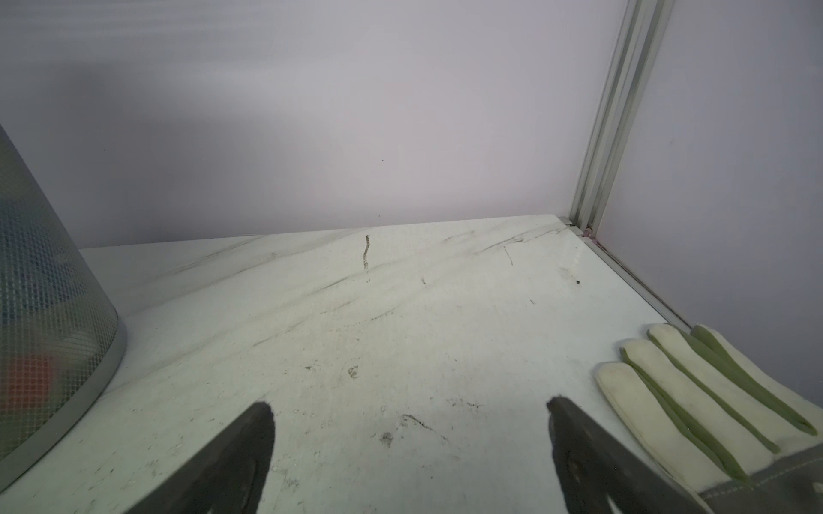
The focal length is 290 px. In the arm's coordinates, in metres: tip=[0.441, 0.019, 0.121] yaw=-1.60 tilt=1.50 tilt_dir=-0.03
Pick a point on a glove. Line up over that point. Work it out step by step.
Glove: pixel (730, 432)
Where the gripper would land: below the picture
Error right in the picture: about 0.194 m
Error up in the picture: about 0.040 m
Picture right, in the arm's axes = (cos(yaw), sin(yaw)) = (cos(-1.60), sin(-1.60)) = (-0.029, -1.000)
Picture up, in the arm's axes = (-sin(yaw), cos(yaw)) = (1.000, -0.029)
Move = error right * picture right + error up * picture up = 0.194 * (-0.029, -1.000) + 0.040 * (1.000, -0.029) = (0.034, -0.195) m
Target = tip + move = (0.441, 0.019) + (0.034, -0.195) = (0.475, -0.176) m
Distance to move = sqrt(0.034^2 + (-0.195)^2) = 0.198 m
Lined up before moving (within 0.02 m)? 0.198 >= 0.02, so no
